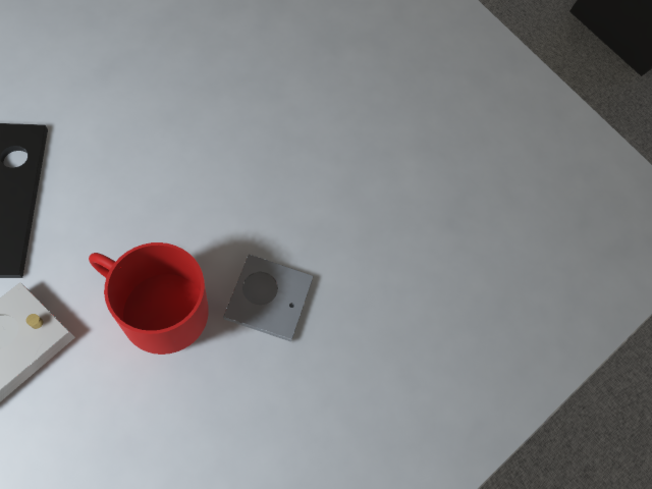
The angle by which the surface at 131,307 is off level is 0 deg.
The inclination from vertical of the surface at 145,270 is 0 deg.
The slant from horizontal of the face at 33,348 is 0 deg.
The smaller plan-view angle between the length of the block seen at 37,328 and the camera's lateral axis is 49 deg.
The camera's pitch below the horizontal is 65 deg.
